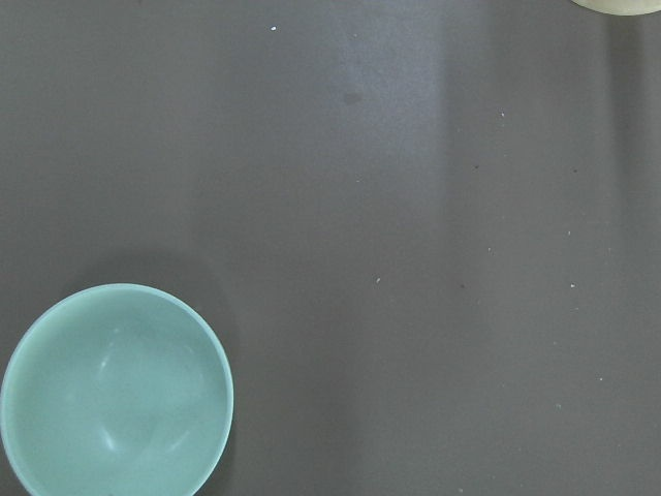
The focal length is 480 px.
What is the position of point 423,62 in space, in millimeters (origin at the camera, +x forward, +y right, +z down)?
(355, 68, -137)

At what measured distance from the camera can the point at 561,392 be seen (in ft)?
1.055

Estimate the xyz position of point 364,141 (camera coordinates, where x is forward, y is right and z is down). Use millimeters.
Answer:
(348, 24, -77)

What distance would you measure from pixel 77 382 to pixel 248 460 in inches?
4.83

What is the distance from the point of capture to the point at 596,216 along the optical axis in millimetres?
337

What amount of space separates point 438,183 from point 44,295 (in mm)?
290

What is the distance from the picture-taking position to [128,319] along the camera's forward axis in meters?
0.310

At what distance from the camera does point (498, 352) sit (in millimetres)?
326

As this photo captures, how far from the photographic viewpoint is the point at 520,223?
1.107ft

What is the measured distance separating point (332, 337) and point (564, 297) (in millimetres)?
163

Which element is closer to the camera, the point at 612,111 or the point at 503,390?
the point at 503,390

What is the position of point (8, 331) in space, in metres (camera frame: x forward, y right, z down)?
(0.334, -0.226, 0.059)

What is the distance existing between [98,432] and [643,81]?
0.454 meters

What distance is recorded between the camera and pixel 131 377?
1.054 ft

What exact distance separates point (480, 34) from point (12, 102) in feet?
1.162

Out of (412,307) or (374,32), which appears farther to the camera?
(374,32)

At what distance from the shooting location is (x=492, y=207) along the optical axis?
0.339 m

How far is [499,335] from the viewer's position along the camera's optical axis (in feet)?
1.074

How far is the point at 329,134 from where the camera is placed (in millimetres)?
349

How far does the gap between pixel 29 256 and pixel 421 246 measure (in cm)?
28.0

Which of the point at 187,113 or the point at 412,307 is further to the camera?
the point at 187,113
